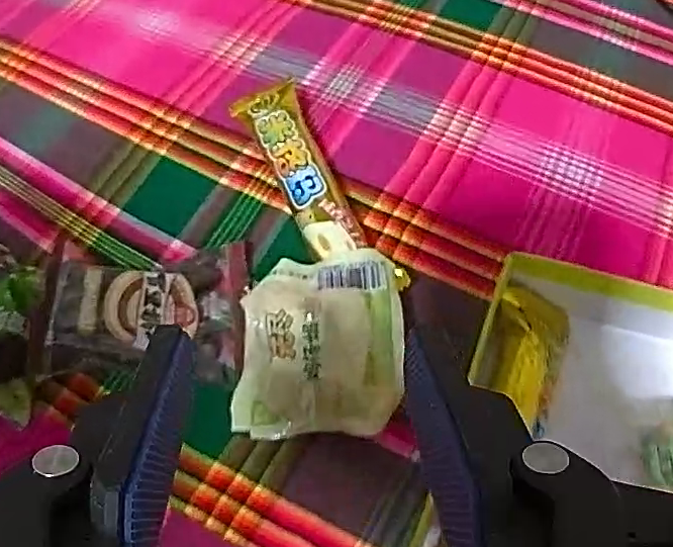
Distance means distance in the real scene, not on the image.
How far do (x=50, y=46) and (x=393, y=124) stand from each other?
235 millimetres

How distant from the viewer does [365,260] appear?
0.815ft

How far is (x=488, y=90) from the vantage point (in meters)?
0.33

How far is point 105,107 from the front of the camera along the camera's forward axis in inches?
12.85

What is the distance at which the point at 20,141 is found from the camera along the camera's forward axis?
0.32m

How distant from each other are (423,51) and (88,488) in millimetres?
322

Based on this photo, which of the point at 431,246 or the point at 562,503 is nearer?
the point at 562,503

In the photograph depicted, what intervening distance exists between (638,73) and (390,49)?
15.4 centimetres

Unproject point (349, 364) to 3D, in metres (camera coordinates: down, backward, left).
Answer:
(0.033, -0.226, -0.005)

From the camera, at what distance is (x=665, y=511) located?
0.247 ft

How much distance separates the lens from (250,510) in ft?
0.72

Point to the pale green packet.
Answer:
(317,360)

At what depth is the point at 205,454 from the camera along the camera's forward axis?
23.2 centimetres

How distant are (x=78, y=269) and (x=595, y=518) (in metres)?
0.22

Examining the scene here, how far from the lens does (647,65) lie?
1.102 ft

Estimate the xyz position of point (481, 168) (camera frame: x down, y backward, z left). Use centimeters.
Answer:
(-5.0, -29.7, -7.2)

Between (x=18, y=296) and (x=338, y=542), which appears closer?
(x=338, y=542)

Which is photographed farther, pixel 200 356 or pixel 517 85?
pixel 517 85

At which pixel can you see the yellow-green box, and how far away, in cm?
(509, 299), 23.0 cm
